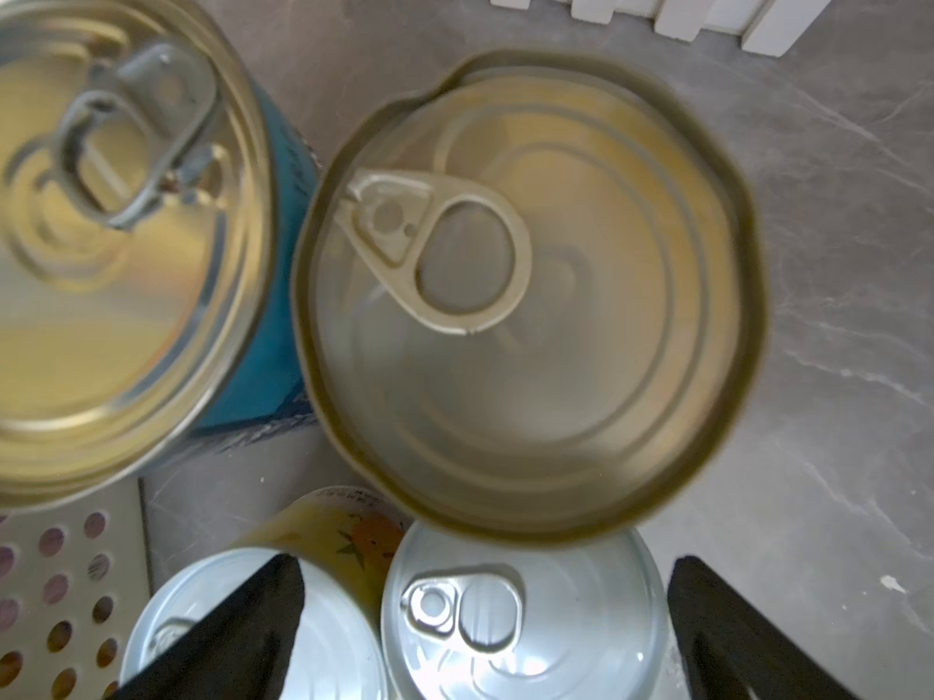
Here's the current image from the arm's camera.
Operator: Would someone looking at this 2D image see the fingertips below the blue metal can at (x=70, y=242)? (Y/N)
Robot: Y
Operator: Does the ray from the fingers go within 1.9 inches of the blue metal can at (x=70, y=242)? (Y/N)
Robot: N
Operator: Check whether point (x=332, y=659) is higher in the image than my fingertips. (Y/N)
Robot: N
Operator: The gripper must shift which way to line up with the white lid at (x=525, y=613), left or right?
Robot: right
